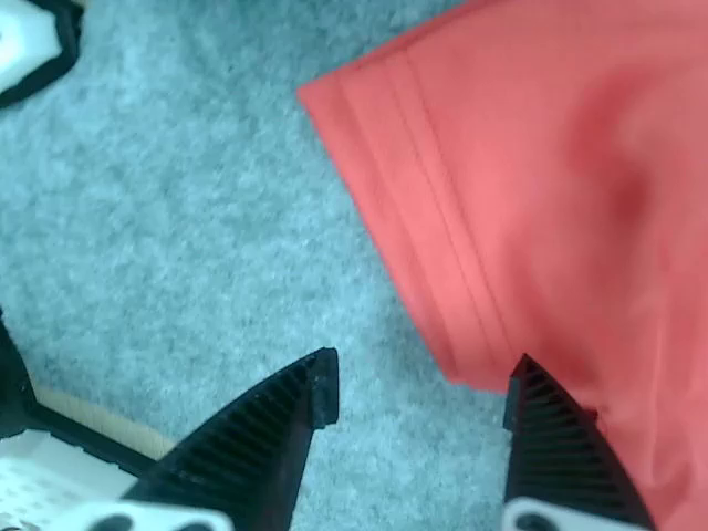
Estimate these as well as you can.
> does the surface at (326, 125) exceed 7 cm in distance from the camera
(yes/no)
yes
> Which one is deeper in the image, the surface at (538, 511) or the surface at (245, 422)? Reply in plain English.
I'd go with the surface at (245, 422).
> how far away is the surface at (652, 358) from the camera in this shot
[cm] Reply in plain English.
16.1 cm or so.
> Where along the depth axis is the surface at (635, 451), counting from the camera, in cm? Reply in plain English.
Depth: 16.2 cm.
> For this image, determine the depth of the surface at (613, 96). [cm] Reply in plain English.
Roughly 12.6 cm.
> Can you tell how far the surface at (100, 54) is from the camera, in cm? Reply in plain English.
12.3 cm from the camera.
